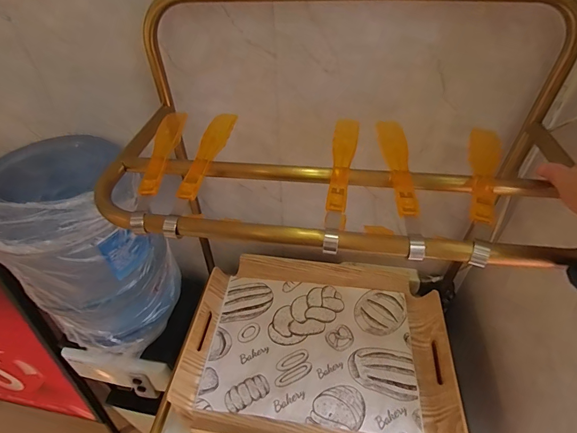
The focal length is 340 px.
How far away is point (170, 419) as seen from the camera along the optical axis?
0.58 m

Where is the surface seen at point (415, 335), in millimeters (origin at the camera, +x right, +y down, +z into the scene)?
(228, 214, 618)

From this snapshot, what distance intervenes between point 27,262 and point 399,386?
1.925 ft

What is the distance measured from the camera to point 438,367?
0.56 m

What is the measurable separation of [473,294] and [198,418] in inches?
22.05

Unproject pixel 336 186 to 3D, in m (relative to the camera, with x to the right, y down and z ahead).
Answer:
(0.050, -0.031, 0.353)

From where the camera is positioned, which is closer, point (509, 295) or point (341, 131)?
point (341, 131)

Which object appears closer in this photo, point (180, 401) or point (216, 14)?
point (216, 14)

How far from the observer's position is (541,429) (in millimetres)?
463

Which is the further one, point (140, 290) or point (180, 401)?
point (140, 290)

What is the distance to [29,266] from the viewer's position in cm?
45.9

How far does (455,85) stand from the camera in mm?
477

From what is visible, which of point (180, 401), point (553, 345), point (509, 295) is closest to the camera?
point (553, 345)

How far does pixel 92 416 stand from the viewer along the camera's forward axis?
112.9 centimetres

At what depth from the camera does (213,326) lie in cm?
62.8

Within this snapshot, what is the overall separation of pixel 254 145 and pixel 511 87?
37.5 cm

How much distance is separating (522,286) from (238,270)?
0.50 m

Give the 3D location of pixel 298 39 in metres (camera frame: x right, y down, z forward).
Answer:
(0.013, -0.239, 0.456)

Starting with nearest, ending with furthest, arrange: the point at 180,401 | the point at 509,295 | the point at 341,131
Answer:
the point at 341,131 → the point at 180,401 → the point at 509,295

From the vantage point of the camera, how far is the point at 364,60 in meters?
0.47

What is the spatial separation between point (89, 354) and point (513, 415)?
77.1 cm

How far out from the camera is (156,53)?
0.45 m

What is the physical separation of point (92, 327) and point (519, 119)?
766mm
